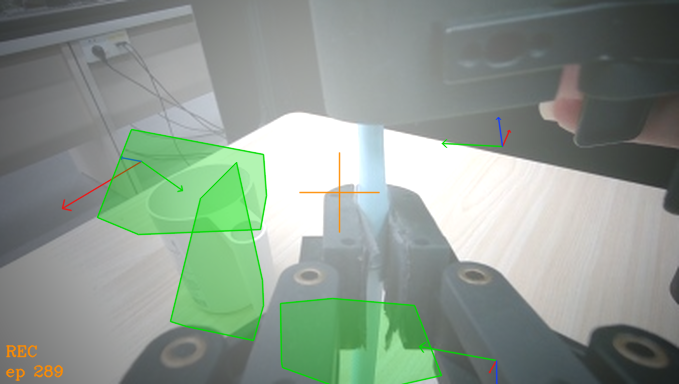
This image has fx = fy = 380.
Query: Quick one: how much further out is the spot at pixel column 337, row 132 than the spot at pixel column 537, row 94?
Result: 48.7 centimetres
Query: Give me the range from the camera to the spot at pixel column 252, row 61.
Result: 131.2 centimetres
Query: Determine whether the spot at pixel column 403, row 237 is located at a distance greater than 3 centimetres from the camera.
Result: yes
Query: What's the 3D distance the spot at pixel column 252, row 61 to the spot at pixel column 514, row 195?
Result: 113.8 centimetres
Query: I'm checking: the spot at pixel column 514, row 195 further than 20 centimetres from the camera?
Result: yes
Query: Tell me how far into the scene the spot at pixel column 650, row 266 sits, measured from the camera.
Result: 29.8 centimetres
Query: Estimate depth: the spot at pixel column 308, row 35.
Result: 122.5 centimetres
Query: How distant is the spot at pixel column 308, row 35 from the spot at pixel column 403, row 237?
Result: 126.3 centimetres
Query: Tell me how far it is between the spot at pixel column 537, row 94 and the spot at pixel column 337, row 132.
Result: 49.3 centimetres
